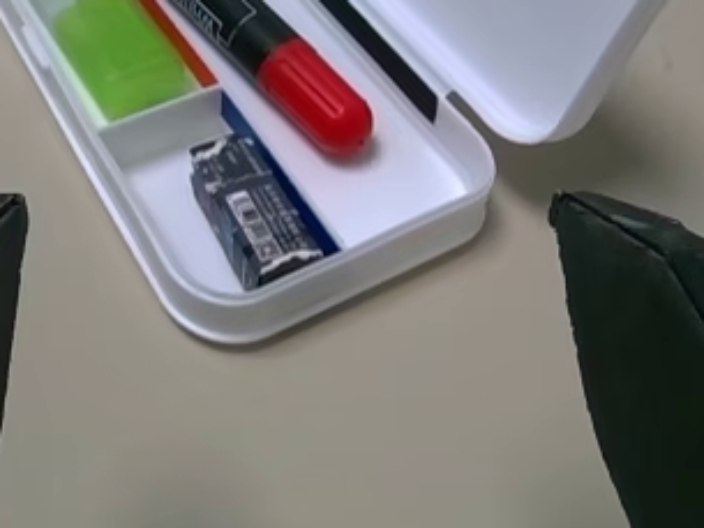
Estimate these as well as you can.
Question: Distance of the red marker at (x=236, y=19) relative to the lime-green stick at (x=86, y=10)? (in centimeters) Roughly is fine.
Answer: around 4 cm

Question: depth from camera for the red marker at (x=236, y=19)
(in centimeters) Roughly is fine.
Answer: around 24 cm

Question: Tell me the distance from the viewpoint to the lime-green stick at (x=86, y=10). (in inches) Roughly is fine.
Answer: around 9 in

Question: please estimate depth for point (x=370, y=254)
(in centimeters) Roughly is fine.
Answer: around 20 cm

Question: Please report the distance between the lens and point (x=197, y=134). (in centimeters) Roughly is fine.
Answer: around 23 cm

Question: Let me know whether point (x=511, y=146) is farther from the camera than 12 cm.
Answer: yes

